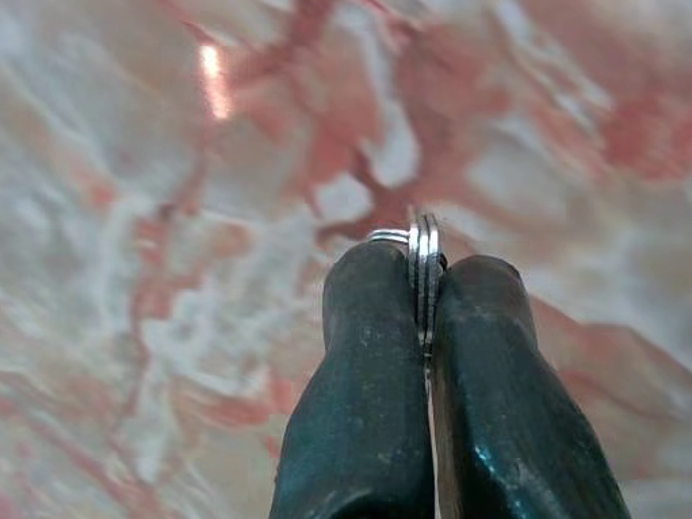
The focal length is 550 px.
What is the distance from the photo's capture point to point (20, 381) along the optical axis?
0.446 metres

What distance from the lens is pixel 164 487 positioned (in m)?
0.440

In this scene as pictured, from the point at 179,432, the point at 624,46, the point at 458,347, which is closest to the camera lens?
the point at 458,347

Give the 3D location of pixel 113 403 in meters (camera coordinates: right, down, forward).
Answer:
(-0.170, 0.106, 0.409)

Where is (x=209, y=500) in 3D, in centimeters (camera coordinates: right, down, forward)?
(-10.5, 18.6, 42.5)

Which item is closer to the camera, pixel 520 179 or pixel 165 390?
pixel 520 179

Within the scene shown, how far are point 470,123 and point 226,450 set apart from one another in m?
0.284

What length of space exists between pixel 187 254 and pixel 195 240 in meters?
0.012

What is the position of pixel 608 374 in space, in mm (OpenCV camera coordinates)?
(121, 53, 243)

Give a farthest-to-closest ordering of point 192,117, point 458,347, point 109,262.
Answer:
point 109,262 → point 192,117 → point 458,347

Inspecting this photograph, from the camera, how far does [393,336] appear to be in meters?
0.072

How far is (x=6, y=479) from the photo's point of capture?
0.552m

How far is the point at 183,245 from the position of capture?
30.6 centimetres

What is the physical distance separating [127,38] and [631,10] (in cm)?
21.2

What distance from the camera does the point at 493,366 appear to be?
0.065 m

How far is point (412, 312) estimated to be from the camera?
8.4cm

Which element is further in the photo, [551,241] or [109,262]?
[109,262]

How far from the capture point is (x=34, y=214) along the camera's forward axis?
0.341 meters

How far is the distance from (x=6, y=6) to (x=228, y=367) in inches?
8.69

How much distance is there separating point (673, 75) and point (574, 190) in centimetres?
5.2

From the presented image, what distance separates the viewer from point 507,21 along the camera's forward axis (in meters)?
0.192

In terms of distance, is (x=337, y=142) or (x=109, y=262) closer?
(x=337, y=142)
